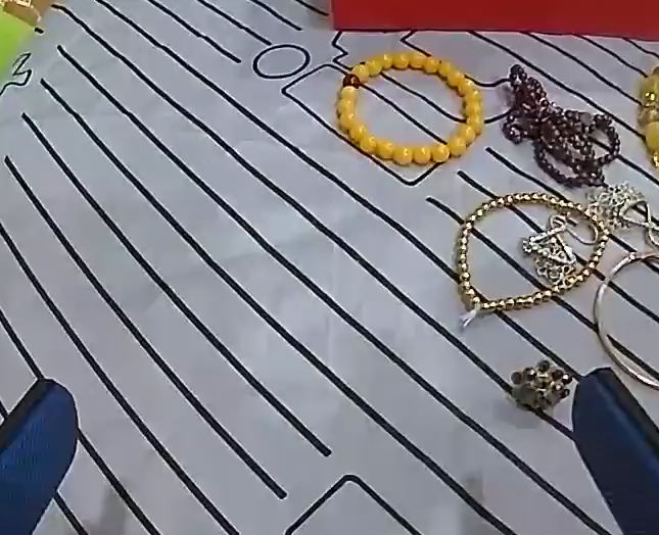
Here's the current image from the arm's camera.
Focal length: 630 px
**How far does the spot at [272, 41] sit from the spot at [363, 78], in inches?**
~2.2 inches

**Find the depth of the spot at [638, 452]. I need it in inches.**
~3.6 inches

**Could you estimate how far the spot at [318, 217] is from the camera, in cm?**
~23.4 centimeters

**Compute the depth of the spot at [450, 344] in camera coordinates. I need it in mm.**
~205 millimeters

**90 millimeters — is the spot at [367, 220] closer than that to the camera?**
no

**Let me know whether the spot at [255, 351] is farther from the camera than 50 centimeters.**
no

